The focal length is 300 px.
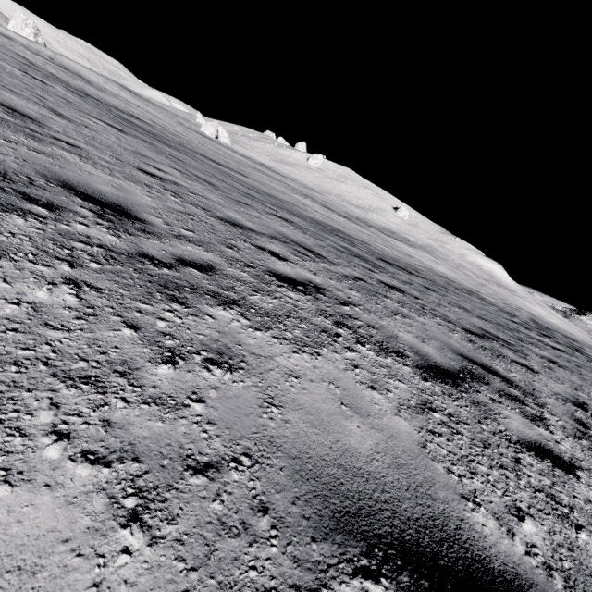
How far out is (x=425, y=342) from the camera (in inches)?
171

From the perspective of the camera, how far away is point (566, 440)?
346 centimetres

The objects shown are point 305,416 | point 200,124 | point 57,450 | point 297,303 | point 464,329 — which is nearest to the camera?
point 57,450

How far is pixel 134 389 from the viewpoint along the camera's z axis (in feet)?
4.53

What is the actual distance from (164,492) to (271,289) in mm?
2441

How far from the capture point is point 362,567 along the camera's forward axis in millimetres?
1154

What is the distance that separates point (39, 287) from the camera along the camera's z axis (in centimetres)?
168

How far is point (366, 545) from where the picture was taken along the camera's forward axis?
1242 mm

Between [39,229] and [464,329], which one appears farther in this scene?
[464,329]

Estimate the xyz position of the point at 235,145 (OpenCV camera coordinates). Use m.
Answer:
(-11.39, -28.26, 55.66)

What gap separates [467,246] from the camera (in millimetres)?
70438

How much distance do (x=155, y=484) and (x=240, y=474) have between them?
1.11 ft

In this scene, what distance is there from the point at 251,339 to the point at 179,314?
0.54 metres

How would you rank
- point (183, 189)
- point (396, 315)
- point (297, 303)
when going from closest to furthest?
point (297, 303) < point (396, 315) < point (183, 189)

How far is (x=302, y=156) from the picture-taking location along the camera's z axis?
7425cm

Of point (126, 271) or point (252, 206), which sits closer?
point (126, 271)

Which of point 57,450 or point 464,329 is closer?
point 57,450

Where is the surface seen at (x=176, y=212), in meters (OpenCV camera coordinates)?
(-1.77, -1.24, 4.37)

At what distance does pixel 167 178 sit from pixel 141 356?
584 centimetres

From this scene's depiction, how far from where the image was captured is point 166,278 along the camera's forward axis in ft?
8.06

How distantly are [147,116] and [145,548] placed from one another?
32498mm

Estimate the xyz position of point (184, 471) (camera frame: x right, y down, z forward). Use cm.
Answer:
(-44, 69, 116)

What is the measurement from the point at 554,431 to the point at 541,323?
31847 millimetres
